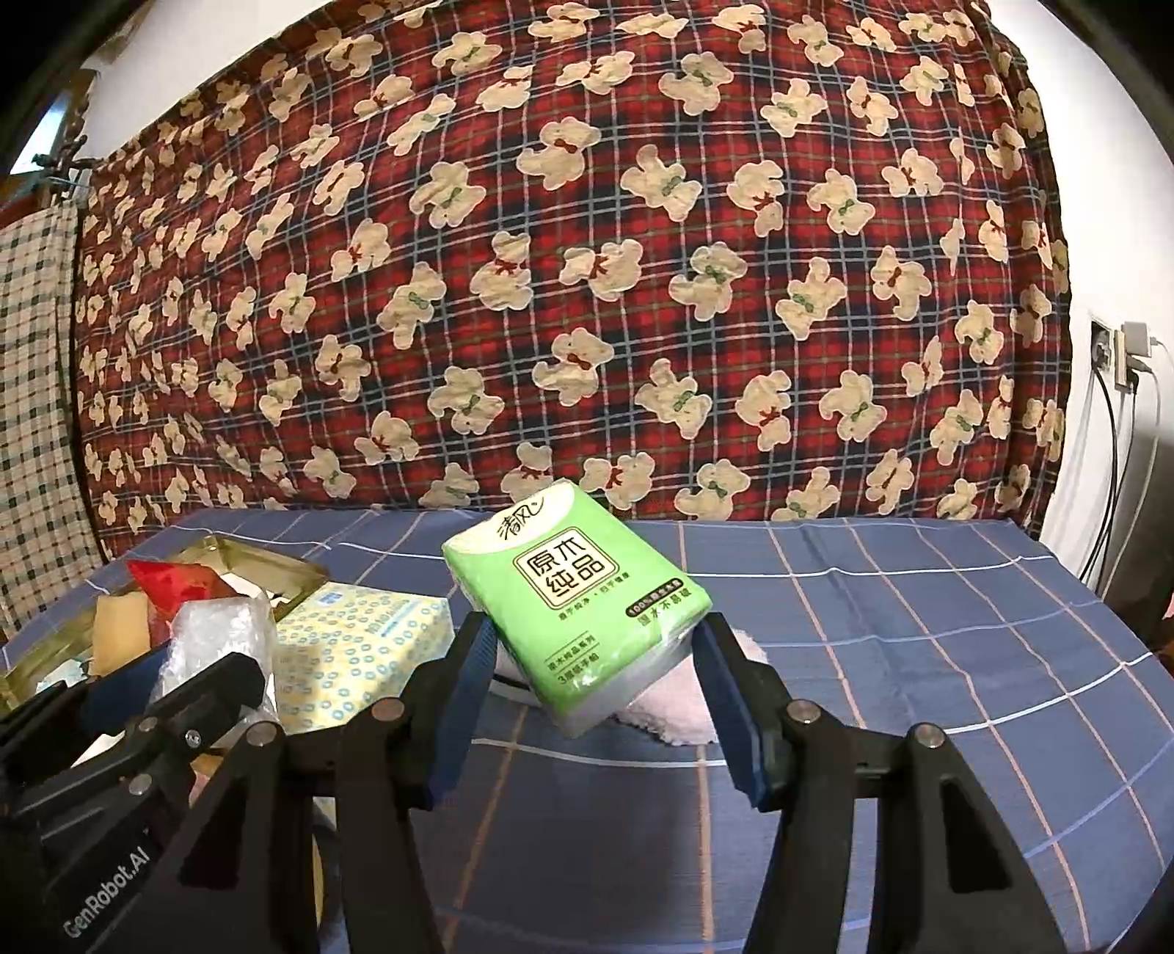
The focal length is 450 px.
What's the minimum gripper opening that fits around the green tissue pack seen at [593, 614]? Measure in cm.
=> 4.7 cm
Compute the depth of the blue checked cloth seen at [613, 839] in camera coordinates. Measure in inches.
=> 5.8 in
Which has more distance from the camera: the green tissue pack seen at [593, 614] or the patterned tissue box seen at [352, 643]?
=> the patterned tissue box
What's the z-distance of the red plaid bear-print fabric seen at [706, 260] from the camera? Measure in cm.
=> 35.0 cm
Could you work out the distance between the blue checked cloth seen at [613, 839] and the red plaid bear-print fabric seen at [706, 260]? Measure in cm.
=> 41.9 cm
